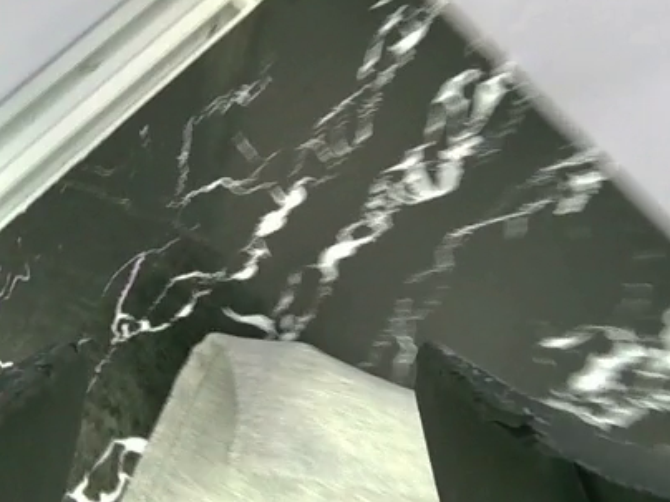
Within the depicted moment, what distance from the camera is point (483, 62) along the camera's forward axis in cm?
34.5

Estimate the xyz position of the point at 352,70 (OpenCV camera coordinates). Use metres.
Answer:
(0.008, -0.089, 0.327)

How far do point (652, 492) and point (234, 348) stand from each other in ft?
0.751

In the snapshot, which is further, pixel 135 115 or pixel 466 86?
pixel 466 86

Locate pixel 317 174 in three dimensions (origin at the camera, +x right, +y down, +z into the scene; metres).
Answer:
(-0.009, -0.036, 0.311)

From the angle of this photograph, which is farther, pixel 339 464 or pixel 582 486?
pixel 339 464

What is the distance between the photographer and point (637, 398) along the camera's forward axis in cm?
32.5

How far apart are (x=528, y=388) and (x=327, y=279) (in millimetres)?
108

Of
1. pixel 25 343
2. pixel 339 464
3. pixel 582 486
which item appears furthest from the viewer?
pixel 339 464

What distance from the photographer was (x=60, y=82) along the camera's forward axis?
0.981 ft

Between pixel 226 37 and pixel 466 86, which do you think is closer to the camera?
pixel 226 37

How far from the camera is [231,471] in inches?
10.73

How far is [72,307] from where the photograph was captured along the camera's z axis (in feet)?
0.889

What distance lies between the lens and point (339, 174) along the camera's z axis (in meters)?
0.313

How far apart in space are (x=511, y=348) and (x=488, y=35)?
0.520ft

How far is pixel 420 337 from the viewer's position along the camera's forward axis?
305mm

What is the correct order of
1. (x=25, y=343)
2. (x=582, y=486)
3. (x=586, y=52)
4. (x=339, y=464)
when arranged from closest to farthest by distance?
1. (x=582, y=486)
2. (x=25, y=343)
3. (x=339, y=464)
4. (x=586, y=52)

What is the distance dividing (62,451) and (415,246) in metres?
0.218

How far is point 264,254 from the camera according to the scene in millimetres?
296

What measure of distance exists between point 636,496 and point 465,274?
251 mm

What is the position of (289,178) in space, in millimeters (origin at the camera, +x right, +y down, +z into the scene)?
(-22, -34, 307)

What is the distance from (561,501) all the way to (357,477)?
0.217 meters

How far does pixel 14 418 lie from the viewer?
96 mm
